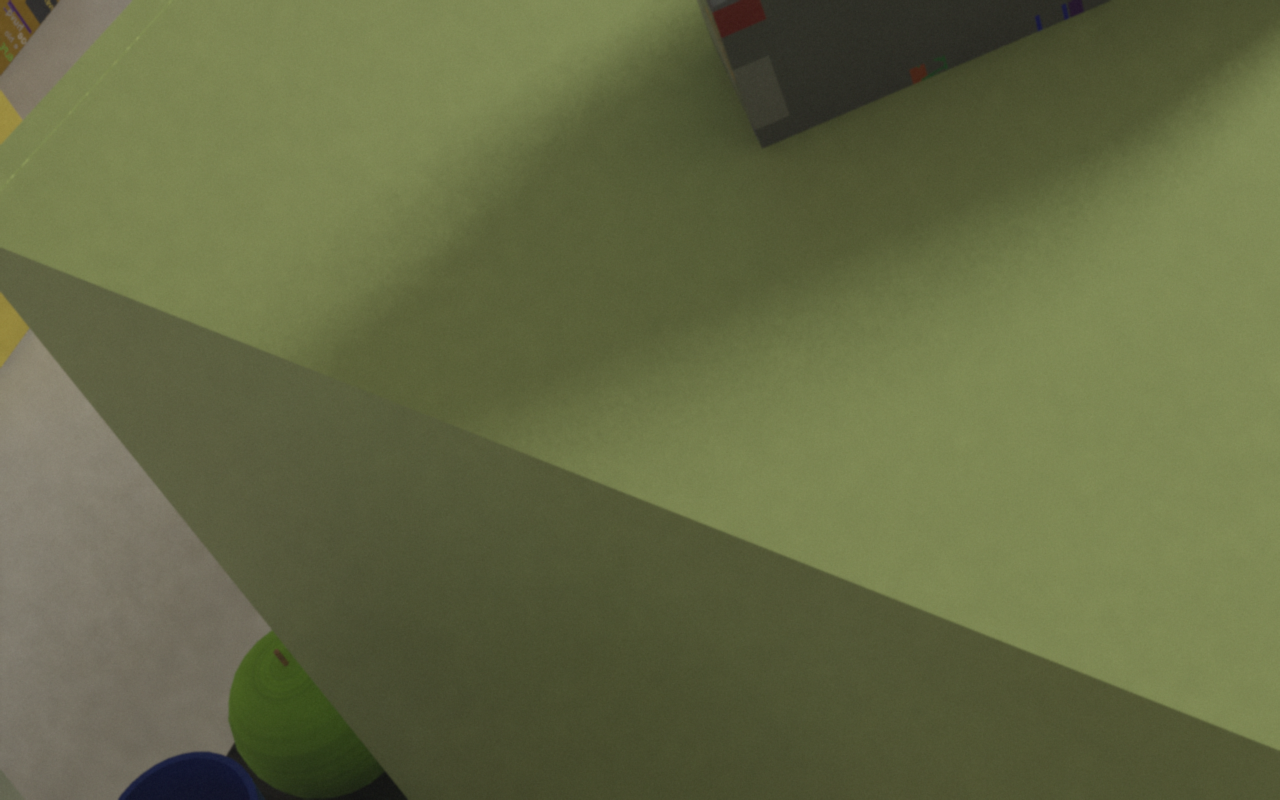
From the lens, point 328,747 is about 931 millimetres away.
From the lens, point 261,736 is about 935 millimetres away.
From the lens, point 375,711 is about 768 millimetres away.
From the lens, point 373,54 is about 592 millimetres away.
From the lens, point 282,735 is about 931 millimetres away.
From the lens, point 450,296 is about 529 millimetres away.
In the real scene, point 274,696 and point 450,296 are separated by 445 millimetres, point to point.
